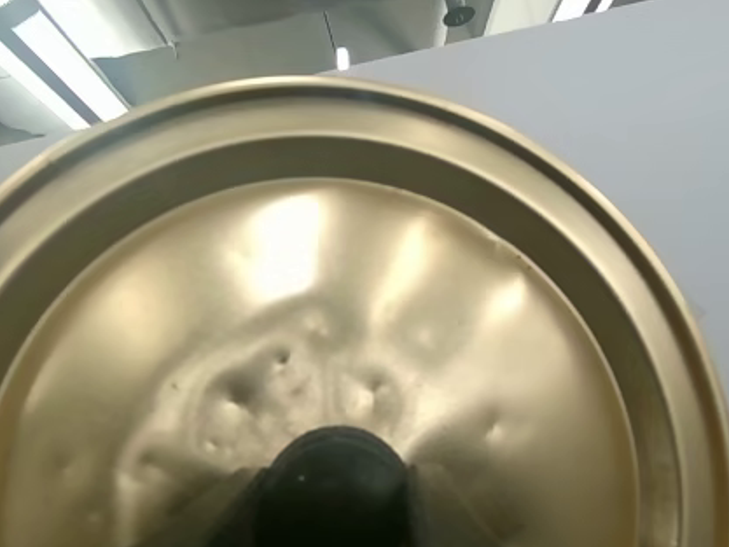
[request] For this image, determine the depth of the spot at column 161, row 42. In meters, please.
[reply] 2.862 m from the camera.
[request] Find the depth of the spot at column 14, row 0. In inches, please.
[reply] The depth is 87.1 in.
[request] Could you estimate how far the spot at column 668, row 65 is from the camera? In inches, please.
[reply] Estimated at 16.0 in.
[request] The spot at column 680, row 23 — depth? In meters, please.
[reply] I'd estimate 0.412 m.
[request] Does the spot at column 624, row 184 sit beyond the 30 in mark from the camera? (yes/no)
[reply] no
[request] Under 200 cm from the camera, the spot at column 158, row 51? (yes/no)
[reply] no
